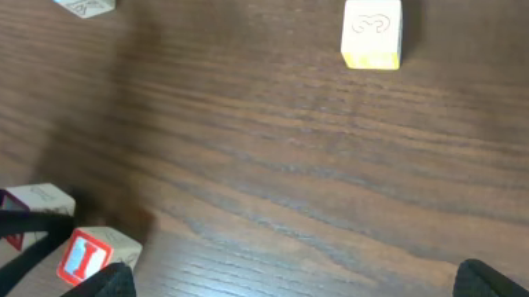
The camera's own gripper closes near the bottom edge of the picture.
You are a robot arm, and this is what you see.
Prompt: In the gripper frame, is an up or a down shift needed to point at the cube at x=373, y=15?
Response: up

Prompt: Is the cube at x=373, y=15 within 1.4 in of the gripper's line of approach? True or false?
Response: false

